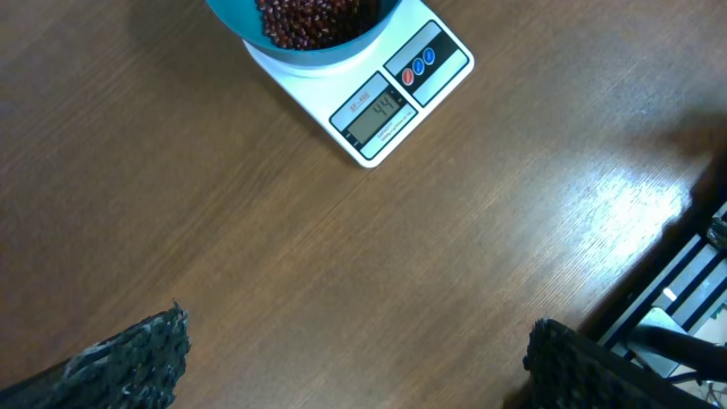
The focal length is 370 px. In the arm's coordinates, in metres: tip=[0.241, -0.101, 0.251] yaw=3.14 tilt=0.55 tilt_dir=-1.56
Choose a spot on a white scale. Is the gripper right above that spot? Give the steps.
White scale: at (369, 96)
Spot straight below the gripper: (365, 266)
Offset right in the picture ≈ 0.003 m
Offset up in the picture ≈ 0.161 m
Picture right, in the arm's axes = (cos(yaw), sin(yaw)) = (cos(3.14), sin(3.14)) = (-1.000, 0.002)
Picture up, in the arm's axes = (-sin(yaw), cos(yaw)) = (-0.002, -1.000)
Move = offset right × picture right + offset up × picture up = 0.003 × (-1.000, 0.002) + 0.161 × (-0.002, -1.000) = (-0.003, -0.161) m
New position = tip + move = (0.241, -0.101) + (-0.003, -0.161) = (0.238, -0.262) m
Distance to move = √((-0.003)² + (-0.161)²) = 0.161 m
Lined up (within 0.02 m)? 0.161 ≥ 0.02, so no
